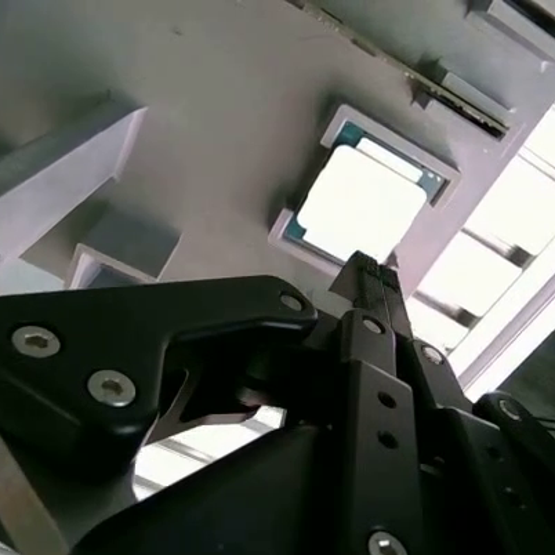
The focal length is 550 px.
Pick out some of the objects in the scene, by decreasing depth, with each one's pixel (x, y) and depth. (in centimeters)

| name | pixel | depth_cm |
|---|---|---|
| white square block | [156, 464] | 33.5 |
| white square block | [213, 441] | 32.6 |
| white square block | [431, 326] | 28.0 |
| white square block | [468, 275] | 26.3 |
| white square block | [358, 202] | 22.3 |

